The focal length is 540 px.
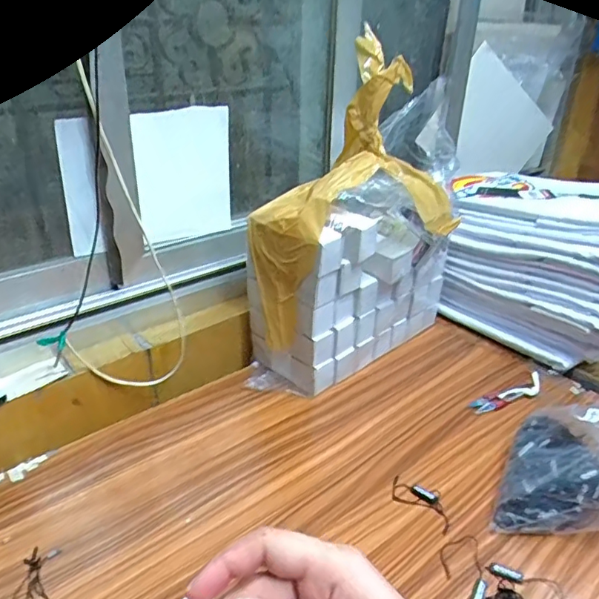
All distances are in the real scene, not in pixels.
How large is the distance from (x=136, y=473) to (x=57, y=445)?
123 mm

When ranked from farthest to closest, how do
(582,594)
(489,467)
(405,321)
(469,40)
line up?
(469,40) > (405,321) > (489,467) > (582,594)

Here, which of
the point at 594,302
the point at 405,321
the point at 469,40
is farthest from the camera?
the point at 469,40

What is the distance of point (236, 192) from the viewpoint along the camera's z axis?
2.578 feet

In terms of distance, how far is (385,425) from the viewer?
66.4 centimetres

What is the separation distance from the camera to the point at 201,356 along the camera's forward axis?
731 mm

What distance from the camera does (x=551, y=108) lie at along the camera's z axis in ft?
3.716

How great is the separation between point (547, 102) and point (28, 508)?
3.771 feet

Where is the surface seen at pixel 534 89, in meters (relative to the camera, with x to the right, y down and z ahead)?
(0.456, -0.408, 1.047)

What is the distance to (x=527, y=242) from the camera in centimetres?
74.2

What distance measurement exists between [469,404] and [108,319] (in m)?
0.475

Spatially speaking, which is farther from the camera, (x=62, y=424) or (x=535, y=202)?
(x=535, y=202)

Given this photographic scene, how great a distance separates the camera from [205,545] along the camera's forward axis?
503mm

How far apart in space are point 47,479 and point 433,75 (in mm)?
915

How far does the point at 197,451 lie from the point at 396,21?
2.592ft

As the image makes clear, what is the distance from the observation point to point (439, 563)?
0.499m

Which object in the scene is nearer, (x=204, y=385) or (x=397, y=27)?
(x=204, y=385)

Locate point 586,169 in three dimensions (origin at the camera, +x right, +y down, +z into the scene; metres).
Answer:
(0.800, -0.363, 1.508)

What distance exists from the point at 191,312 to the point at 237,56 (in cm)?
42.5

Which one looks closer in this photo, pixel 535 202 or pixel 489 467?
pixel 489 467

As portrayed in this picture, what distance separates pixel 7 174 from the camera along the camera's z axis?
1.927 feet

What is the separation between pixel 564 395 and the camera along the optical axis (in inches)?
28.58

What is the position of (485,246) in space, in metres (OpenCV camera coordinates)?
(0.271, -0.077, 0.786)
